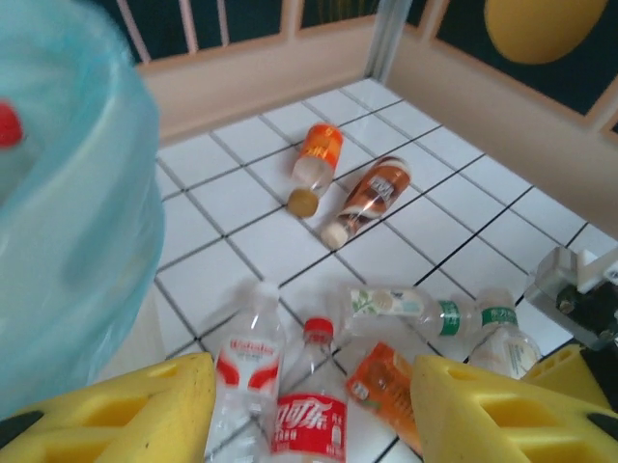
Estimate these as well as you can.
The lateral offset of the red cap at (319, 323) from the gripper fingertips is one centimetre to the right.
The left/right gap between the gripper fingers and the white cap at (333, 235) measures three centimetres to the right.
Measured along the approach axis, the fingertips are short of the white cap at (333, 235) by thirty-six centimetres.
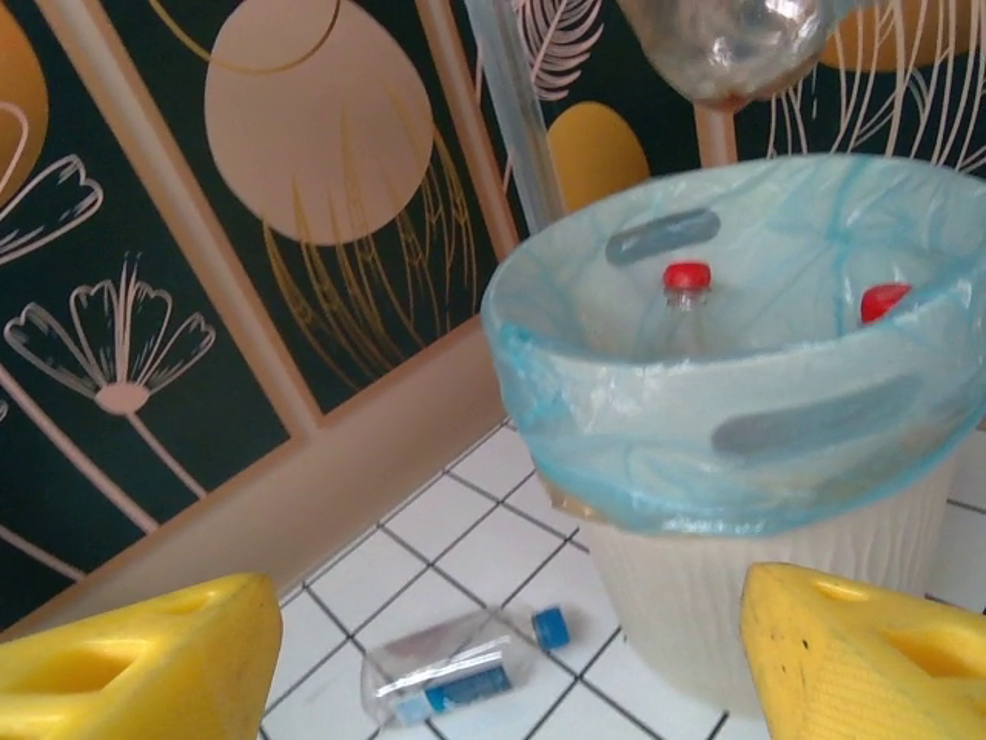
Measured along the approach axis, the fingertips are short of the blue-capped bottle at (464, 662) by twenty-five centimetres.
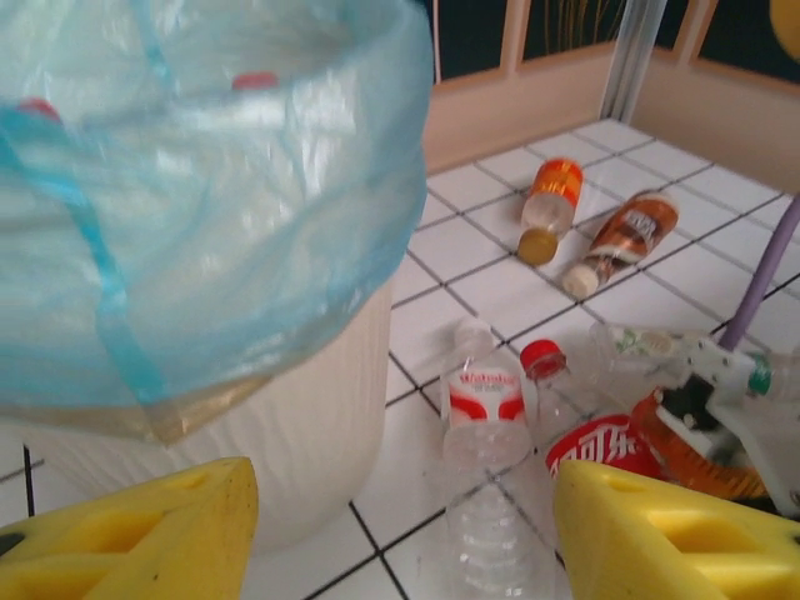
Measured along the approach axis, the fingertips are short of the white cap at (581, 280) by thirty-eight centimetres.
